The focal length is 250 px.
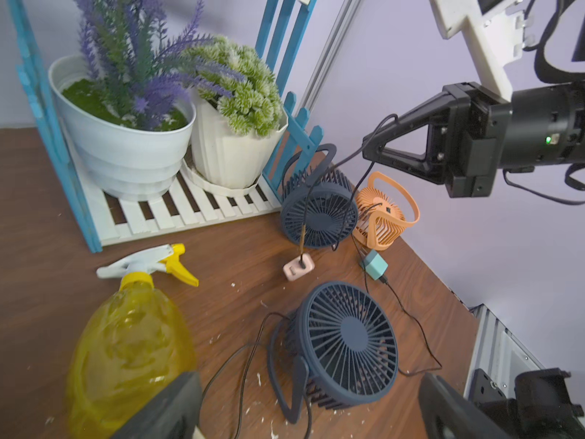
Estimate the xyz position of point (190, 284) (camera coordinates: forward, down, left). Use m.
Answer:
(0.311, 0.077, 0.126)

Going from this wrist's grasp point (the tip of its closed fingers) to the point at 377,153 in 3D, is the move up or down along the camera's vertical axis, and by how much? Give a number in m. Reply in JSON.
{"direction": "up", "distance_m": 0.119}

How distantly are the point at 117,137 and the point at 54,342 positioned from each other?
0.202m

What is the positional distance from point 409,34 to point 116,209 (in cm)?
64.3

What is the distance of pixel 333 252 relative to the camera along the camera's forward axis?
46.7cm

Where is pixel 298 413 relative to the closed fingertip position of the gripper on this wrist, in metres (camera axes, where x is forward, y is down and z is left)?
(0.160, 0.137, -0.001)

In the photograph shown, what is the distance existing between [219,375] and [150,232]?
0.198 metres

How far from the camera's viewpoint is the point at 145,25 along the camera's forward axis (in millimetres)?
249

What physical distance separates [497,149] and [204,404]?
35.2 cm

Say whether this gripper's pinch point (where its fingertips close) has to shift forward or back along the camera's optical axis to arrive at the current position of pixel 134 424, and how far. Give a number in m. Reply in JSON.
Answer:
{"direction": "back", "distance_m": 0.025}

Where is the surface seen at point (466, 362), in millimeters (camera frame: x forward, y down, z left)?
(427, 252, -330)

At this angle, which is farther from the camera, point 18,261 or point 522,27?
point 18,261

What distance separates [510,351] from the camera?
1.597 feet

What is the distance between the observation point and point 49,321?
262 mm

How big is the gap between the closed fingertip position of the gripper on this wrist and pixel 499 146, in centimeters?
21.4

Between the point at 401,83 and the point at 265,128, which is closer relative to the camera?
the point at 265,128

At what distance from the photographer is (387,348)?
0.865 ft

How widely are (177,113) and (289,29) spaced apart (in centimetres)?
29.6

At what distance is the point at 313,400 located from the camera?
9.85 inches

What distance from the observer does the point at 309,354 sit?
232 mm

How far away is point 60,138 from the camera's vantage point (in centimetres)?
22.0

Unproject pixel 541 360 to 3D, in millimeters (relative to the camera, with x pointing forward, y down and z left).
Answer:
(504, 300, -571)

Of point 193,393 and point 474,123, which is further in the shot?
point 474,123

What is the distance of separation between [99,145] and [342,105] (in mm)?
583

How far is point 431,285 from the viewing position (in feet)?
1.787

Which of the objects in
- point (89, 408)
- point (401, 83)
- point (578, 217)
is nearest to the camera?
point (89, 408)

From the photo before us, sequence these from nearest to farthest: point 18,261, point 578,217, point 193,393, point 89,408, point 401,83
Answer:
point 193,393 < point 89,408 < point 18,261 < point 578,217 < point 401,83
